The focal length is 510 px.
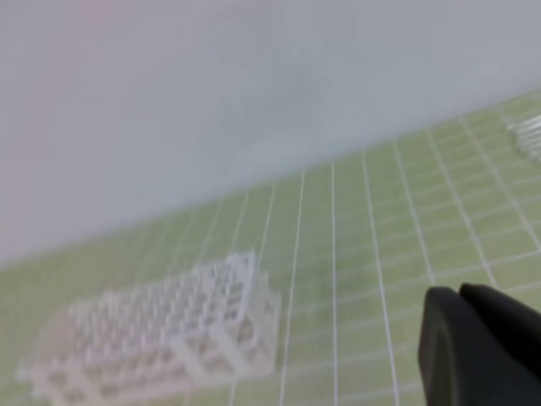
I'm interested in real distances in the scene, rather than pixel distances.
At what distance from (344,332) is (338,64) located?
407 mm

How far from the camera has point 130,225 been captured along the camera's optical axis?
88.1cm

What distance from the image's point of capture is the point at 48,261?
0.889m

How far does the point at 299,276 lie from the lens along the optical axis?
0.556 metres

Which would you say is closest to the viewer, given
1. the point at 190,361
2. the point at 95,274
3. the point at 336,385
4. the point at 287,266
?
the point at 336,385

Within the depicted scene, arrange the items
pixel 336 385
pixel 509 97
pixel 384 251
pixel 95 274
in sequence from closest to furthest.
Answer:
1. pixel 336 385
2. pixel 384 251
3. pixel 509 97
4. pixel 95 274

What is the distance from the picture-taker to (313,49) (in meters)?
0.707

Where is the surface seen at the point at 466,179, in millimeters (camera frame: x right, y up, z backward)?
(230, 42, -580)

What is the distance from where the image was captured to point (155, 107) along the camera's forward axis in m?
0.779

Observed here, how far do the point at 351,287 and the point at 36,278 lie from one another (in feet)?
1.872

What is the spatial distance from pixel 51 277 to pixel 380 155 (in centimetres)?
54.8

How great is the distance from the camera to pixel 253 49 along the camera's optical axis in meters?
0.716

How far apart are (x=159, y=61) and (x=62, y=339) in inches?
16.15

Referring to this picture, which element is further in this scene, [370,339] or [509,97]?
[509,97]

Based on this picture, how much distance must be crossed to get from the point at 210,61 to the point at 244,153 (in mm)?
148

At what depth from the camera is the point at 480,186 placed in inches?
21.95

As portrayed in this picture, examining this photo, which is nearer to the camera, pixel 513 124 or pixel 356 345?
pixel 356 345

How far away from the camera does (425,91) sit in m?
0.719

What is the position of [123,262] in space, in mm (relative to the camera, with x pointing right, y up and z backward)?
(-204, -67, -765)

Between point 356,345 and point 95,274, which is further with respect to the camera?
point 95,274

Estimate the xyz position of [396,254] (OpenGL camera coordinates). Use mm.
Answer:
(137, -37, -520)

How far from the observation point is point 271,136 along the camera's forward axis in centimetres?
78.1

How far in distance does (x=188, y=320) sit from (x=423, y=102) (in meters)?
0.473
